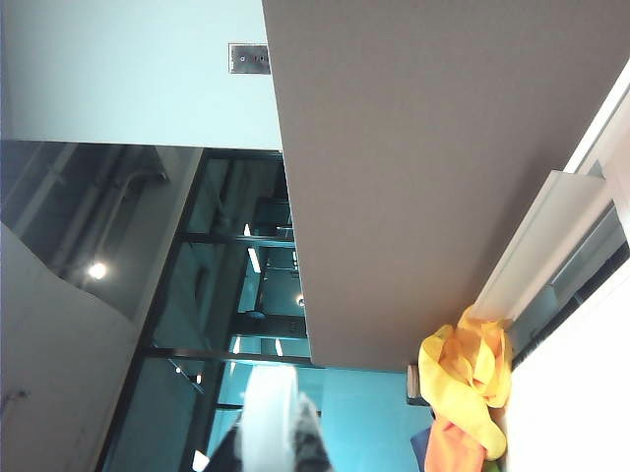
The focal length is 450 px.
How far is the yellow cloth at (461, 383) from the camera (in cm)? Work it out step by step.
True size: about 14.0 cm
Endpoints: (420, 383), (510, 383)
Size in pixels = 510 - 420 = 90 px
Distance from the camera = focal length * true size / size in pixels = 450 * 14.0 / 90 = 70.0 cm
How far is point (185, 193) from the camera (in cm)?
376.3
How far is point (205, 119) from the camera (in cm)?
212.9
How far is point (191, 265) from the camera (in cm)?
438.1
